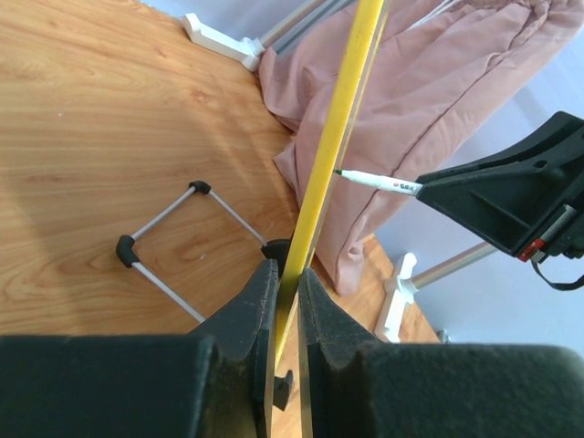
From the viewpoint of this photo, the spot at pixel (x=302, y=28) is 28.2 inches away.
Checking the spot at pixel (x=468, y=185) against the spot at pixel (x=455, y=230), the farther from the camera turns out to be the spot at pixel (x=455, y=230).
The nearer to the camera, of the spot at pixel (x=172, y=102) and the spot at pixel (x=479, y=178), is the spot at pixel (x=479, y=178).
Seen from the camera, the spot at pixel (x=499, y=326) lies further off than the spot at pixel (x=218, y=132) by about 12.5 inches.
The direct distance between the spot at pixel (x=172, y=102) and the spot at pixel (x=302, y=28) works out to 14.8 inches.
The distance of the spot at pixel (x=455, y=230) from the spot at pixel (x=468, y=185) is about 22.7 inches.
From the spot at pixel (x=218, y=132) to the spot at pixel (x=499, y=326) it is 27.7 inches.
